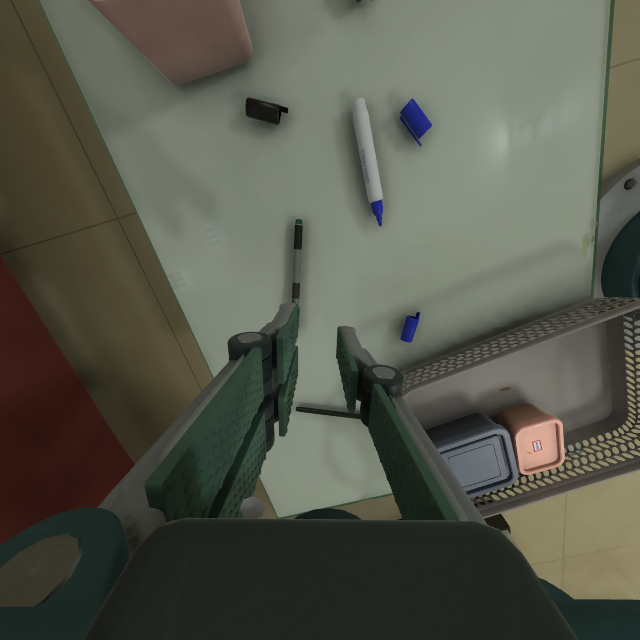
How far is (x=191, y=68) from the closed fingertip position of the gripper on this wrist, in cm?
29.4

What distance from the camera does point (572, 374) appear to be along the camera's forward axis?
36.8 centimetres

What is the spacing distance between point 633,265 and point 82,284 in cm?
147.3

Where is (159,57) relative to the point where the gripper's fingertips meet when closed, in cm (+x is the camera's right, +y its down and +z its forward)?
(-13.5, -24.8, 4.1)

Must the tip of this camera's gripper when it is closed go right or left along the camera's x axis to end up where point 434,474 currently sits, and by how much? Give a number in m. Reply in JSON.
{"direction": "right", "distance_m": 0.035}

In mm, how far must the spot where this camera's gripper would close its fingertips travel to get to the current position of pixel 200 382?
790

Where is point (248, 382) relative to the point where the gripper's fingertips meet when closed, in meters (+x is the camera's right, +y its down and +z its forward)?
(-0.026, 0.000, -0.078)

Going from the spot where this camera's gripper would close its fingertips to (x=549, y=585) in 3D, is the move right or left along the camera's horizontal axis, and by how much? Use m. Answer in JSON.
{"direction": "right", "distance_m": 0.046}

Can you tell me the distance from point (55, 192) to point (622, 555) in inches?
101.31

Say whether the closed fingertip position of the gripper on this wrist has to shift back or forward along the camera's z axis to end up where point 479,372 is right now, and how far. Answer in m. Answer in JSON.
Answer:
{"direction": "forward", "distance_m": 0.189}

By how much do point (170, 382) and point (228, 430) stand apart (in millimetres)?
902

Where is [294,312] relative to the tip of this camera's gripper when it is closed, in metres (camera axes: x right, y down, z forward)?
(-0.015, -0.029, -0.007)

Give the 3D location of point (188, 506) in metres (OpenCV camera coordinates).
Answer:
(-0.030, 0.043, 0.058)

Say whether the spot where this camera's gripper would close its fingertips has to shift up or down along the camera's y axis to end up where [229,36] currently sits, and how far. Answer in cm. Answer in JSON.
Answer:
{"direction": "up", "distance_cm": 26.5}

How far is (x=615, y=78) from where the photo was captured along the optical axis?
605mm

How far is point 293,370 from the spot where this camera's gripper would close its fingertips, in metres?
0.020

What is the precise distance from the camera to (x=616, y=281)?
2.210 ft

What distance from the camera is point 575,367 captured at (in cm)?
36.4

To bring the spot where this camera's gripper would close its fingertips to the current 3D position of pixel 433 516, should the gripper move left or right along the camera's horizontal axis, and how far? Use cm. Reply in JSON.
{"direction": "right", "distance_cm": 3.1}

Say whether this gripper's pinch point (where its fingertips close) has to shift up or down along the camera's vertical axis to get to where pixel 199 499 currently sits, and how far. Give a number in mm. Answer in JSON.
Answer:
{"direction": "down", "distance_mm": 22}
